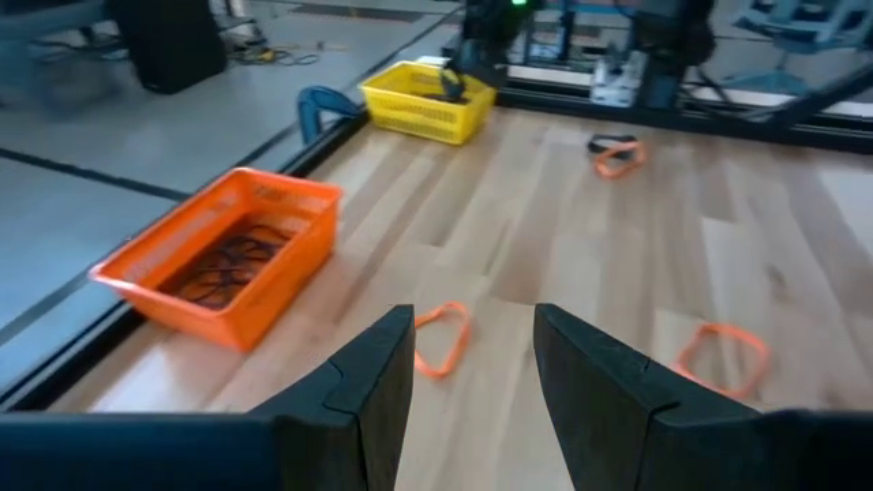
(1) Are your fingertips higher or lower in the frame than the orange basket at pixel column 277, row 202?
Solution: lower
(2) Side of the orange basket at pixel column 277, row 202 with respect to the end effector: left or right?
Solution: left
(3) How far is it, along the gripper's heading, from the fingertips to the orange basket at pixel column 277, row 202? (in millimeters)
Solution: 286 mm
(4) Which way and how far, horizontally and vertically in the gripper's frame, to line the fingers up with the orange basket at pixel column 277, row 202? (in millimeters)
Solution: 155 mm to the left, then 39 mm down
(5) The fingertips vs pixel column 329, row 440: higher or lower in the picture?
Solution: higher
